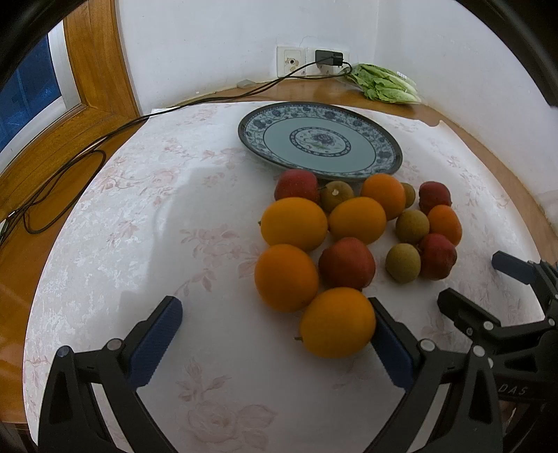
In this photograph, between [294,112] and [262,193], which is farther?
[294,112]

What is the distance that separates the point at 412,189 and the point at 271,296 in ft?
0.47

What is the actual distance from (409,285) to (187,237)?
0.15 metres

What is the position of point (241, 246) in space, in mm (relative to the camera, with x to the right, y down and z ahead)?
(-19, 5, 137)

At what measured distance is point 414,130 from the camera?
0.27 metres

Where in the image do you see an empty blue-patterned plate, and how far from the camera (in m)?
(319,139), 0.211 m

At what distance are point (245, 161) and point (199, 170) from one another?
44mm

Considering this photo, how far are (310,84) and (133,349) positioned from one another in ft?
1.77

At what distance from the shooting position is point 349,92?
37.8cm

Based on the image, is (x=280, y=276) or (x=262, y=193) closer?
(x=280, y=276)

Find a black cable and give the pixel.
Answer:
(69, 167)

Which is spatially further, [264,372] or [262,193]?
[262,193]

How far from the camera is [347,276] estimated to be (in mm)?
101

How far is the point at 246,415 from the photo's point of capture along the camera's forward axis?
7.9cm

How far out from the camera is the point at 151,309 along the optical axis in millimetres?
110

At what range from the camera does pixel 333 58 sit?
14.53 inches

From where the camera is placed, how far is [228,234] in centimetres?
14.2

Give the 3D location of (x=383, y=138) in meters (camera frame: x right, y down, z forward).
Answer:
(0.133, -0.119, 0.208)

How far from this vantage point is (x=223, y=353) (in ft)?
0.32
